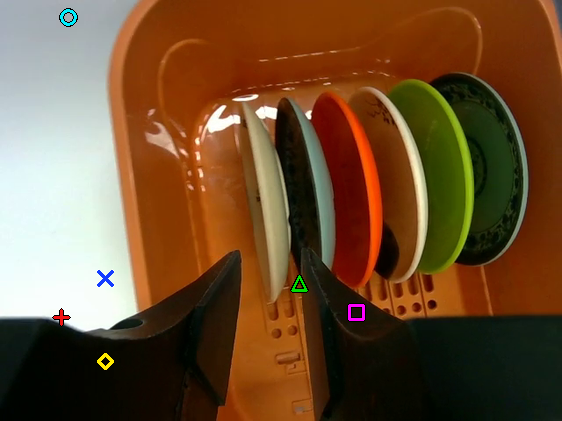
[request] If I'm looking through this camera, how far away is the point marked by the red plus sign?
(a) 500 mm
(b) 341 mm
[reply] b
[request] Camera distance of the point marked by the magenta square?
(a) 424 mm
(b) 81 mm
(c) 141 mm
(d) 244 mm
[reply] b
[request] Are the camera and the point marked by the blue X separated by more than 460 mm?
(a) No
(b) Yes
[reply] a
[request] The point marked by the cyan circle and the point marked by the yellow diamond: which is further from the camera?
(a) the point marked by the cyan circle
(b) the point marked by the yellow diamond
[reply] a
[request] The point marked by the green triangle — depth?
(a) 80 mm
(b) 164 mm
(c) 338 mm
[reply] c
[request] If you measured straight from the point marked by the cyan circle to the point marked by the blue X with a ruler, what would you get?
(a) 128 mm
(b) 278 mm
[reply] b
